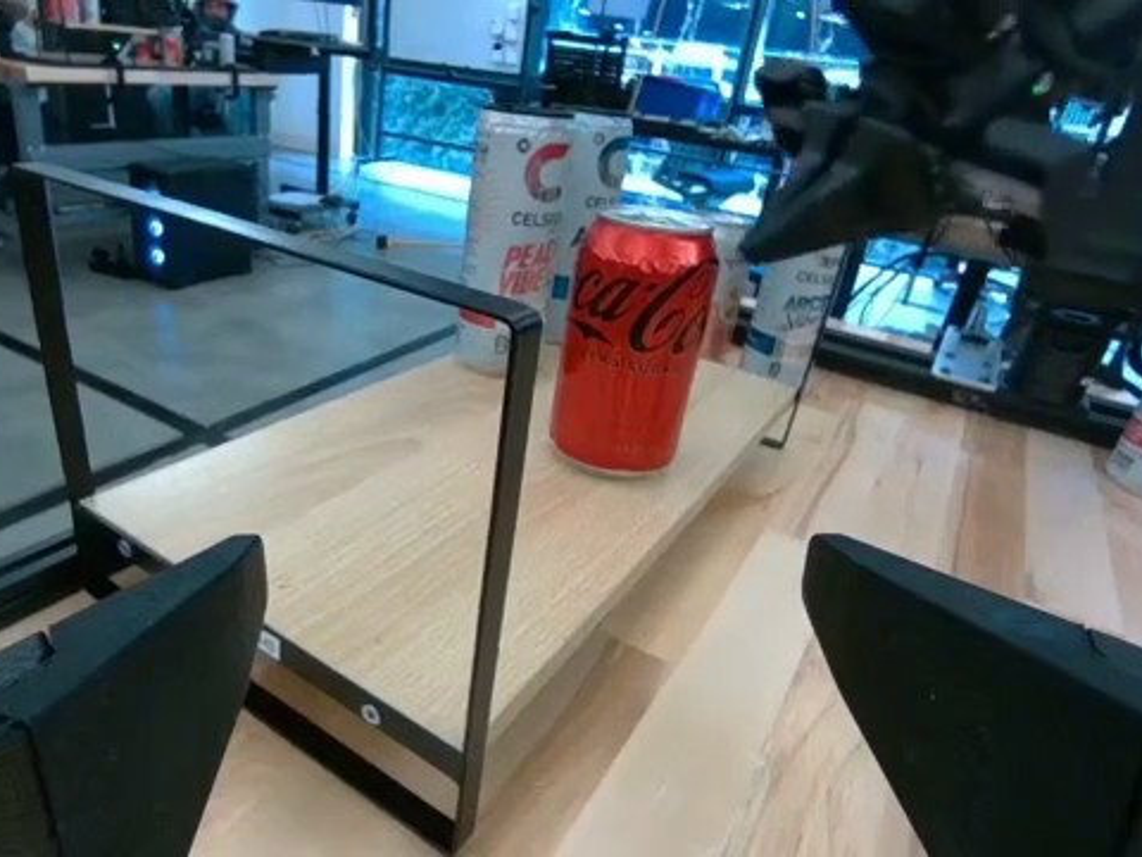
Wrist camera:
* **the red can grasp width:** 6.5 centimeters
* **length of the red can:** 13.0 centimeters
